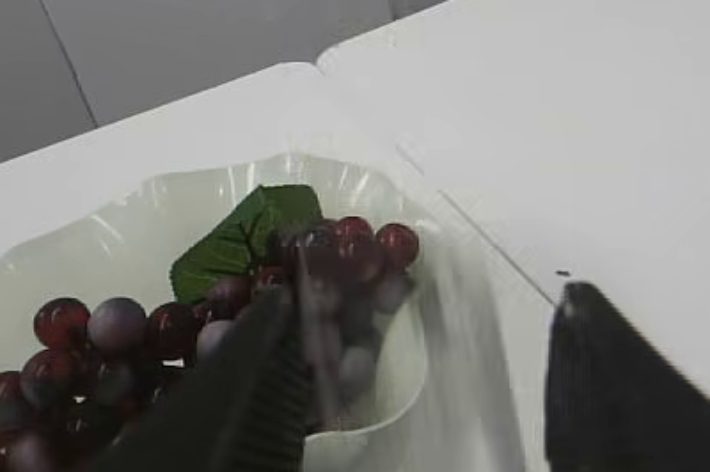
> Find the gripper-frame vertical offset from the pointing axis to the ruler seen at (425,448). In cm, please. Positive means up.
-17.0
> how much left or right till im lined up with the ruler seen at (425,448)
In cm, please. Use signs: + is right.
+0.4
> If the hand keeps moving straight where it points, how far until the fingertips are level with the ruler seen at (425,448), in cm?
14.7
